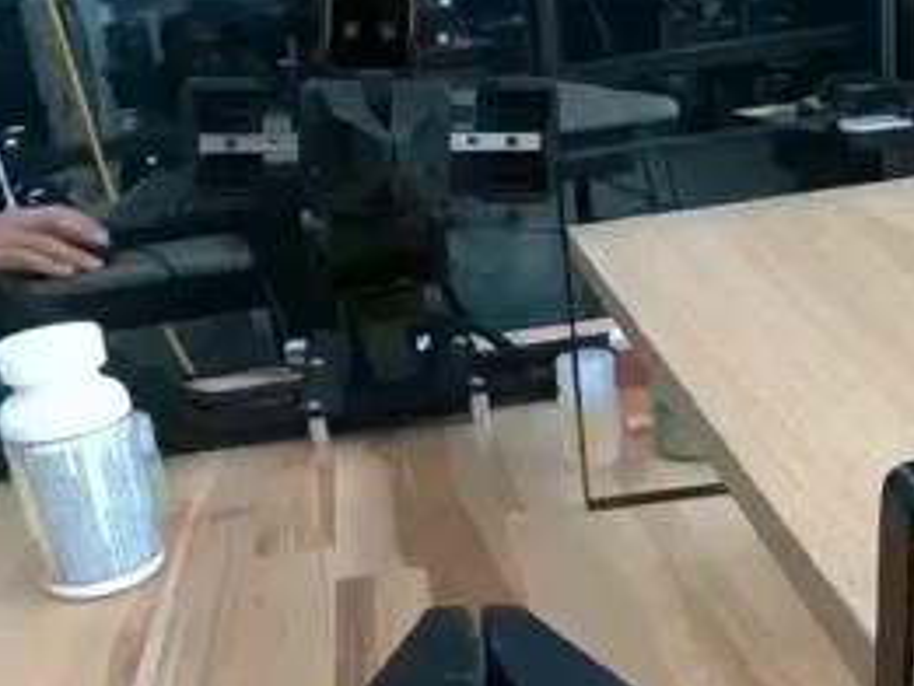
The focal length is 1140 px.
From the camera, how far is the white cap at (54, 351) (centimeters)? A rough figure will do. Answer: Around 57 cm.
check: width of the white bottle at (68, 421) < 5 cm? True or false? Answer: false
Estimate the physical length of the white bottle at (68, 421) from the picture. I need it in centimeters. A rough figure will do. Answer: Estimated 14 cm.
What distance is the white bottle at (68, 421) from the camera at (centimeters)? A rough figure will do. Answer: The depth is 56 cm.
